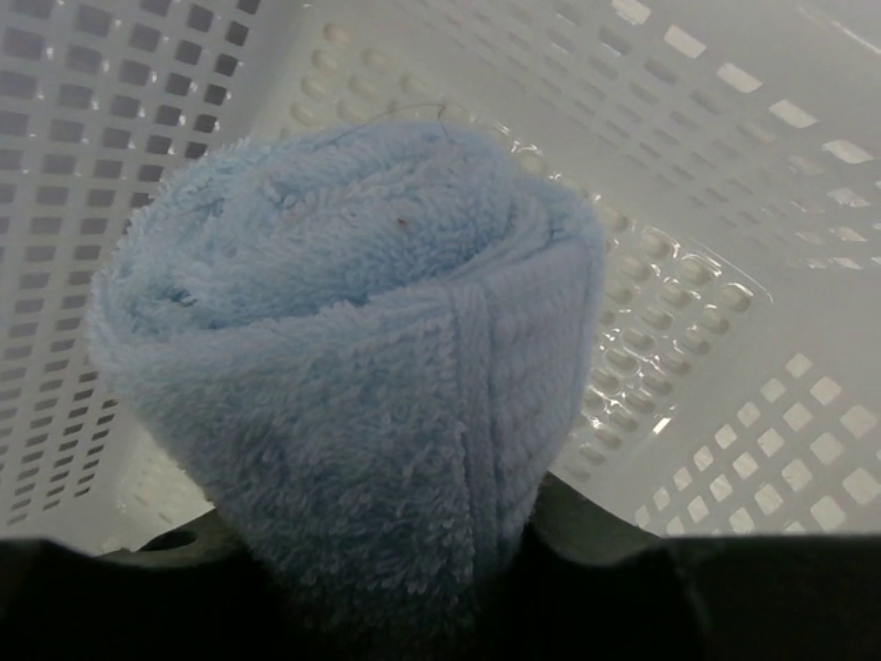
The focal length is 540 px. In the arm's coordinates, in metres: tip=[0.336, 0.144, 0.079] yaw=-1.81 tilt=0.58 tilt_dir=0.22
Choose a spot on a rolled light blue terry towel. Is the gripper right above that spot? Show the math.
Rolled light blue terry towel: at (344, 358)
Going straight down, the gripper lands at: (470, 350)
Offset right in the picture ~ 0.014 m, ignoring height (the point only appears left of the landing spot because of the viewpoint)
Offset up in the picture ~ 0.048 m
Picture right, in the arm's axes = (cos(yaw), sin(yaw)) = (cos(-1.81), sin(-1.81)) = (-0.237, -0.972)
Picture up, in the arm's axes = (-sin(yaw), cos(yaw)) = (0.972, -0.237)
Move = offset right * picture right + offset up * picture up = 0.014 * (-0.237, -0.972) + 0.048 * (0.972, -0.237) = (0.043, -0.025) m
Target = tip + move = (0.336, 0.144) + (0.043, -0.025) = (0.379, 0.119) m
Length of the move = sqrt(0.043**2 + (-0.025)**2) = 0.050 m
Lined up (within 0.02 m)? 0.050 >= 0.02, so no
